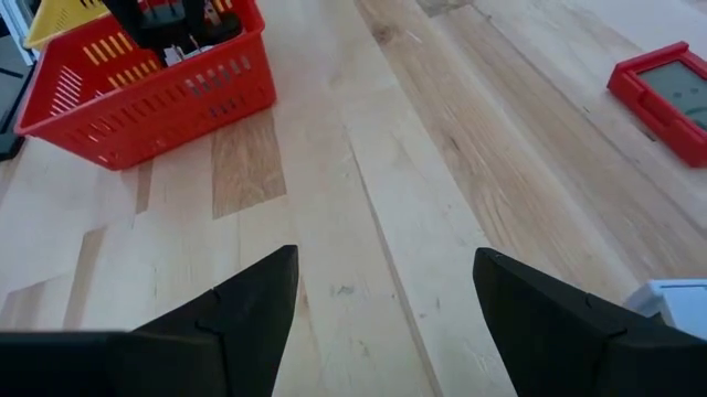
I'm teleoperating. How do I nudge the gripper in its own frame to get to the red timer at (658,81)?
13.8 cm to the right / 5.0 cm up / 8.9 cm forward
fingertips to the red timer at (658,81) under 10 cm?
No
